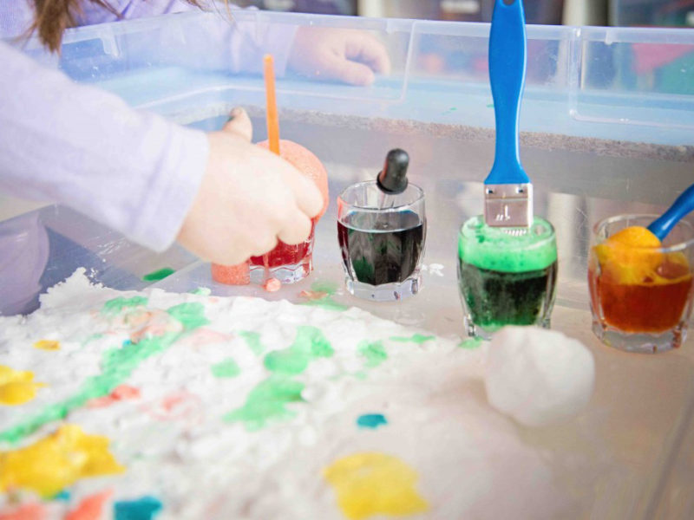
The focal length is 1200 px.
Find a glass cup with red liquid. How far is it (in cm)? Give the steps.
Pixel: (284, 261)
Edge pixels: (251, 277), (312, 248)
Size in the image = sqrt((312 - 251)**2 + (277 - 248)**2) = 68 px
Physical size ~ 3.9 cm
Distance from the camera = focal length * physical size / size in the image = 1200 * 3.9 / 68 = 68.8 cm
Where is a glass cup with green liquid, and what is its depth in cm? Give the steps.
Pixel: (506, 275)
Edge pixels: (487, 338), (515, 228)
Size in the image = sqrt((515 - 487)**2 + (338 - 228)**2) = 114 px
Physical size ~ 5.7 cm
Distance from the camera = focal length * physical size / size in the image = 1200 * 5.7 / 114 = 60.0 cm
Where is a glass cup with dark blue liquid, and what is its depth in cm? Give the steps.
Pixel: (382, 240)
Edge pixels: (376, 181), (386, 301)
Size in the image = sqrt((386 - 376)**2 + (301 - 181)**2) = 120 px
Physical size ~ 6.6 cm
Distance from the camera = focal length * physical size / size in the image = 1200 * 6.6 / 120 = 66.0 cm
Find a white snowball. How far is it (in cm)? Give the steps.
Pixel: (538, 374)
Edge pixels: (487, 363), (592, 387)
Size in the image = sqrt((592 - 487)**2 + (387 - 363)**2) = 108 px
Physical size ~ 4.8 cm
Distance from the camera = focal length * physical size / size in the image = 1200 * 4.8 / 108 = 53.3 cm
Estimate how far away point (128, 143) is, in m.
0.564
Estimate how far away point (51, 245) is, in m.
0.732
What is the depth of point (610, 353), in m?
0.593
